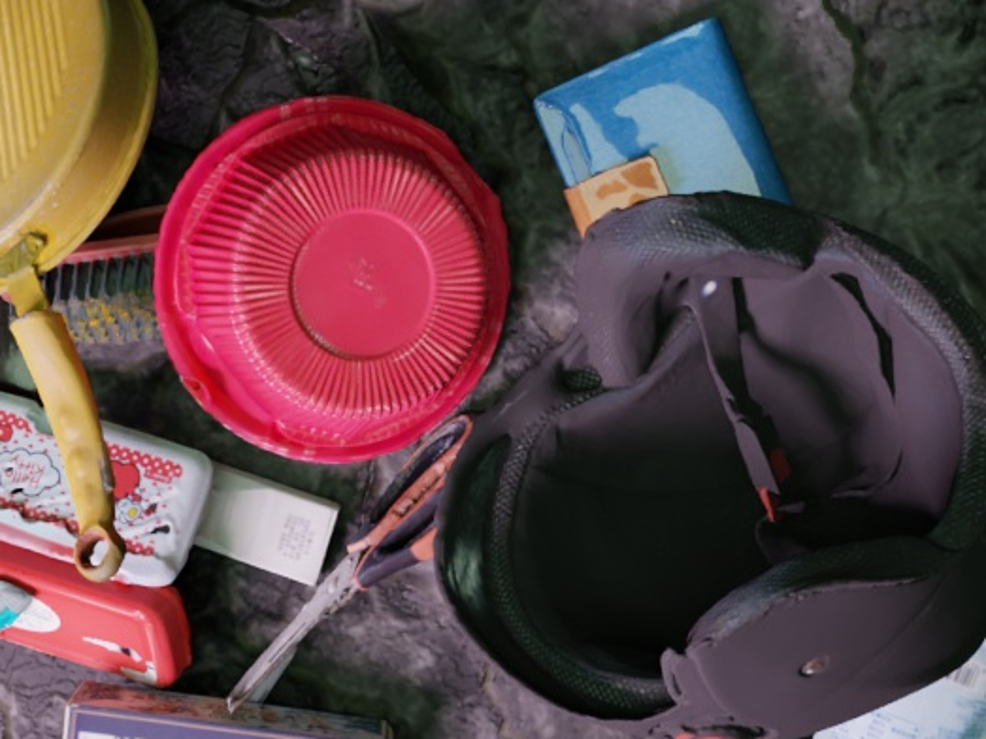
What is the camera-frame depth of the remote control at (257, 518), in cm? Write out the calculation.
Edges: (204, 505), (329, 546)
True size across the line of sight: about 7.5 cm
Size in pixels = sqrt((329 - 204)^2 + (546 - 505)^2) = 132 px
Focal length: about 1730 px
Distance from the camera = focal length * true size / size in pixels = 1730 * 7.5 / 132 = 98.3 cm
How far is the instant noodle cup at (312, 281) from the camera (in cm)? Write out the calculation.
Edges: (332, 96), (332, 463)
True size across the line of sight: about 18.8 cm
Size in pixels = 463 - 96 = 367 px
Distance from the camera = focal length * true size / size in pixels = 1730 * 18.8 / 367 = 88.6 cm
